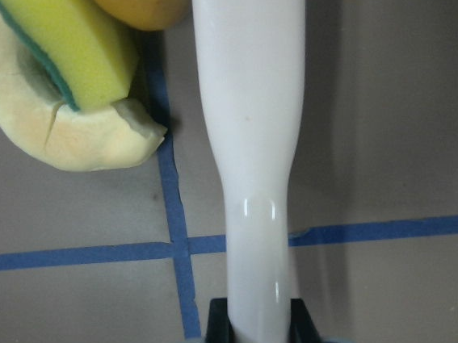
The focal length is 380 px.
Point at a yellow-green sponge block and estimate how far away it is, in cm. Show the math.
Pixel: (86, 49)
Edges: (37, 58), (100, 8)
Size in pixels = √((100 − 37)² + (58 − 8)²) = 80 px
True size ≈ 3.3 cm
Distance from the camera = focal length × true size ÷ size in pixels = 380 × 3.3 ÷ 80 = 15.7 cm
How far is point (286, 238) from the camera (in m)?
0.15
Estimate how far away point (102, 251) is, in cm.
21.3
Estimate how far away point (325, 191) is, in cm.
19.5
